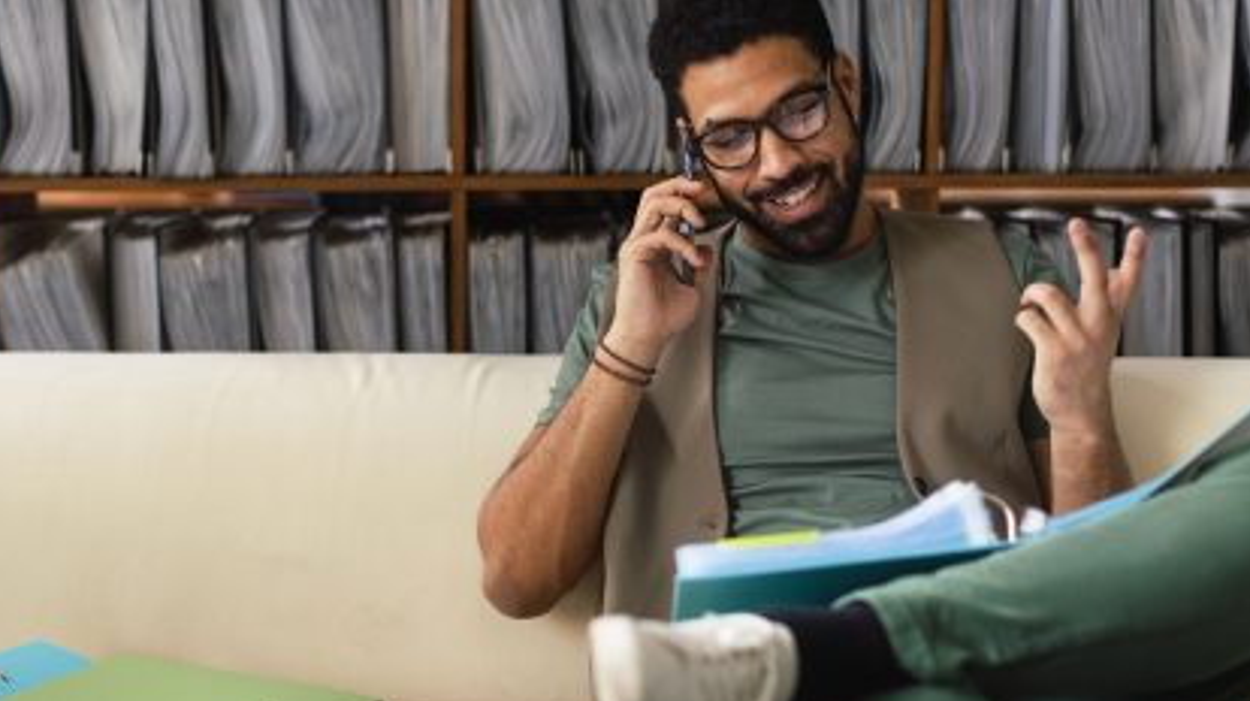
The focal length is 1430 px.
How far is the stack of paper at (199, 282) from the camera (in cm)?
206.8
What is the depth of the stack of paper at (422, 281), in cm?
208.4
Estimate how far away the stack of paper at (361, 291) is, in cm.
207.8
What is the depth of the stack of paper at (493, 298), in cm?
208.4
